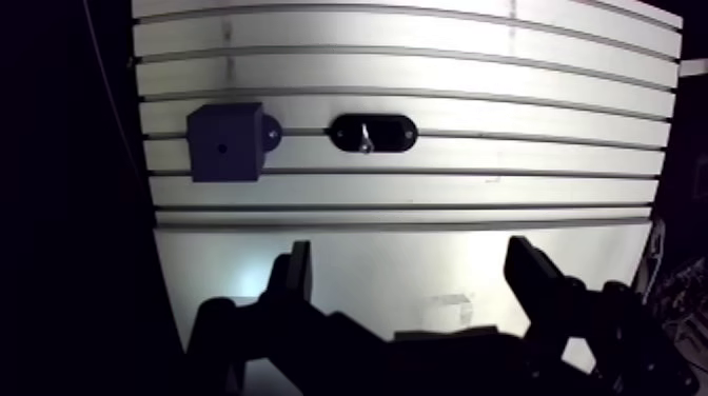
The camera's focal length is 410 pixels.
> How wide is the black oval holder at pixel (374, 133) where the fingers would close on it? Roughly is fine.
0.05 m
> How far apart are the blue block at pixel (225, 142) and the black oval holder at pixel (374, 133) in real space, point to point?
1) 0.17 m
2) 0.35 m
1
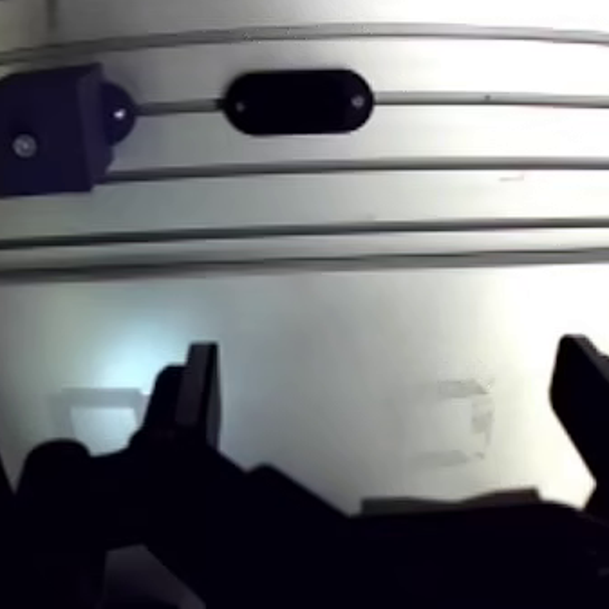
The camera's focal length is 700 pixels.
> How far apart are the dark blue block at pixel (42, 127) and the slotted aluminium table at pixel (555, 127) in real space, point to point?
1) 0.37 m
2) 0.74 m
1
